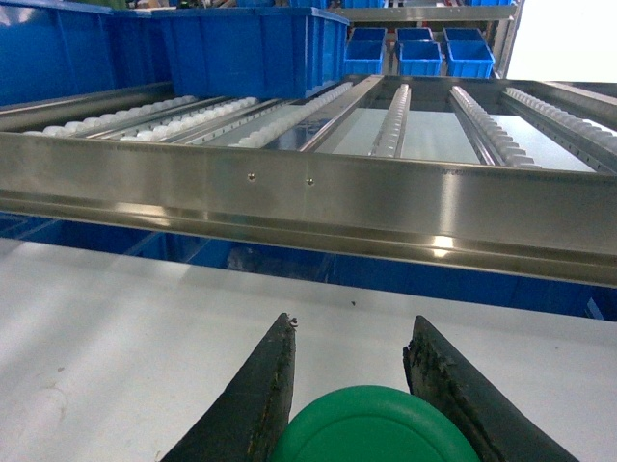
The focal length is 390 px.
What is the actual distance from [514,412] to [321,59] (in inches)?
36.34

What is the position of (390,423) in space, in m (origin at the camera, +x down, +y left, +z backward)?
(0.033, -0.013, -0.068)

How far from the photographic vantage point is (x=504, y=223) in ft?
1.080

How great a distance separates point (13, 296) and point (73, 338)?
12.5 centimetres

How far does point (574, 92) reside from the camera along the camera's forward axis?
0.859 meters

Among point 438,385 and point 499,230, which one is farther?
point 499,230

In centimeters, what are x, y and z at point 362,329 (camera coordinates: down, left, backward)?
(9.6, -4.8, -40.1)

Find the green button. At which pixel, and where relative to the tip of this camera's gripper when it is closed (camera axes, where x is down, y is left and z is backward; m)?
[374, 428], offset (0.011, -0.001, 0.034)

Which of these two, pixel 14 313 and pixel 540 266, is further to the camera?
pixel 14 313

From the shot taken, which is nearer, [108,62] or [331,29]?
[108,62]

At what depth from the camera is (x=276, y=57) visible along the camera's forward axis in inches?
31.20

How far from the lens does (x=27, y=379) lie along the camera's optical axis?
0.363 m

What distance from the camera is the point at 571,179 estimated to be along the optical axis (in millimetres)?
298

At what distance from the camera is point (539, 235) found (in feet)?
1.076

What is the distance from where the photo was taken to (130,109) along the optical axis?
2.334ft

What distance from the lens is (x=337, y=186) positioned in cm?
34.9

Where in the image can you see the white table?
[116,346]

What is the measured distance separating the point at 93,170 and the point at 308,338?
0.933ft

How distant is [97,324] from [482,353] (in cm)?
40.2
